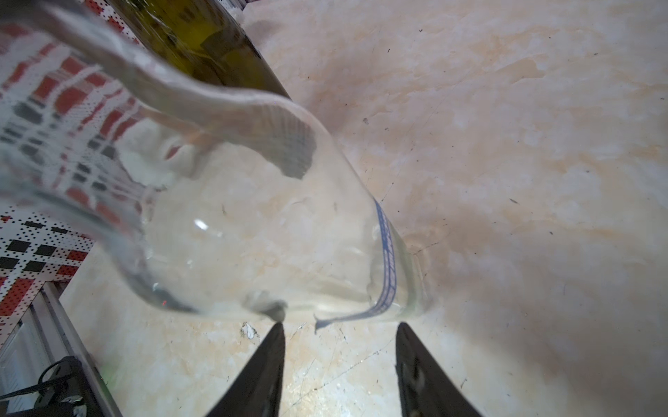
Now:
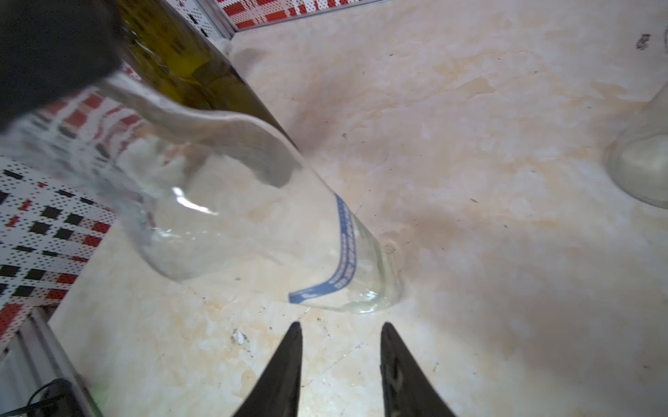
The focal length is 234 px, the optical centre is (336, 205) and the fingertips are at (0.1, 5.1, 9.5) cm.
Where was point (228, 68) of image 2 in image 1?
[243, 38]
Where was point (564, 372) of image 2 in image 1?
[616, 404]
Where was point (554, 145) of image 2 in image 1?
[615, 142]
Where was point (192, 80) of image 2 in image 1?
[203, 53]
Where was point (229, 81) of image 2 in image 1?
[243, 53]
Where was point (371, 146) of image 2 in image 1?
[396, 133]
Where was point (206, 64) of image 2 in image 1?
[218, 33]
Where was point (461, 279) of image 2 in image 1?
[496, 289]
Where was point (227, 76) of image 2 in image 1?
[240, 48]
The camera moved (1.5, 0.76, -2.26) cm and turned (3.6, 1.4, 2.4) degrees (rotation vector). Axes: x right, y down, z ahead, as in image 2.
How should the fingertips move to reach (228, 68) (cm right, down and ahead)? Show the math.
Same point in image 1: (243, 38)
Lens distortion: small
Without the rotation = (243, 38) rotated by (-3.6, -1.4, -2.4) degrees = (234, 62)
Parallax in x = 234 - 228 = 6 px, too small to triangulate
Depth by eye ≈ 22.8 cm
Right of the camera ≈ -10.5 cm
Down from the camera ≈ -12.5 cm
Offset = (right, down, depth) - fingertips = (-10.5, -12.5, 22.8) - (0.1, 5.1, 9.5) = (-10.6, -17.6, 13.3) cm
Would the fingertips close on that exact spot? no
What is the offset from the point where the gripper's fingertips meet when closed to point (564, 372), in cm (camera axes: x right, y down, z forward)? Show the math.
Same point in image 1: (616, 404)
Lens distortion: small
Without the rotation = (616, 404) rotated by (-3.6, -1.4, -2.4) degrees = (626, 412)
Parallax in x = 626 - 564 = 62 px
Pixels from centre = 626 - 336 = 290 px
Depth = (focal length × move right - pixels from centre × move ahead) / parallax = (234 × 1.5 - 290 × (-2.26)) / 62 = (351 - (-655.4)) / 62 = 1006.4 / 62 = 16.2 cm
Right of the camera ≈ 15.8 cm
Down from the camera ≈ 10.9 cm
Offset = (right, down, depth) - fingertips = (15.8, 10.9, 16.2) - (0.1, 5.1, 9.5) = (15.7, 5.8, 6.7) cm
Would the fingertips close on that exact spot? no
